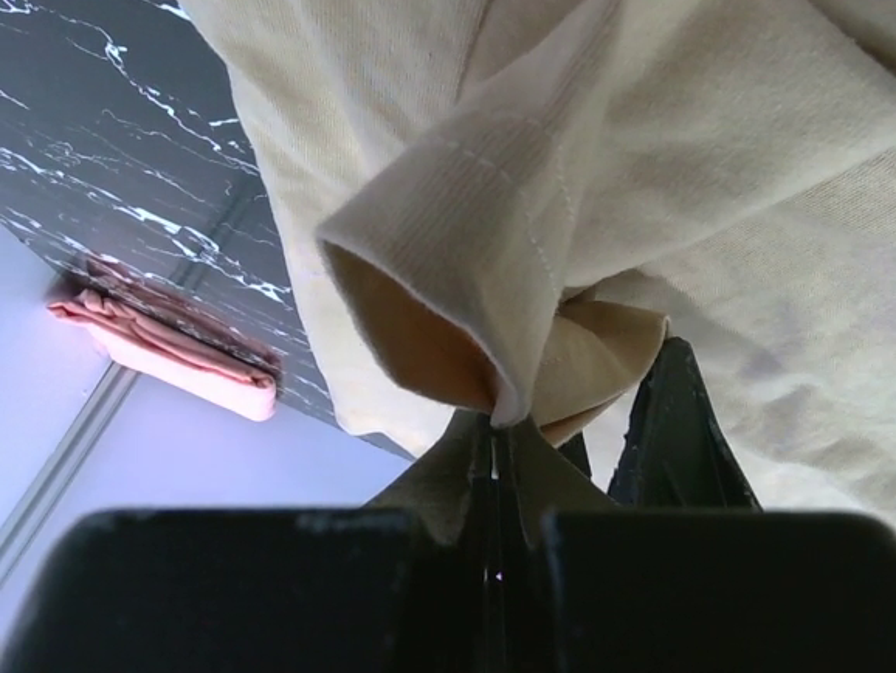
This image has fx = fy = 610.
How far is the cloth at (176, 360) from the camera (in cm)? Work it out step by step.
Physical size ≈ 24.0 cm
Endpoints: (57, 302), (273, 408)
Size in the image = √((273 - 57)² + (408 - 302)²) = 241 px
Distance = focal length × physical size / size in the image = 610 × 24.0 / 241 = 60.7 cm
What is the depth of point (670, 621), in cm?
3.0
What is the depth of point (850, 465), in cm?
23.3
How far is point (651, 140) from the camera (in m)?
0.12
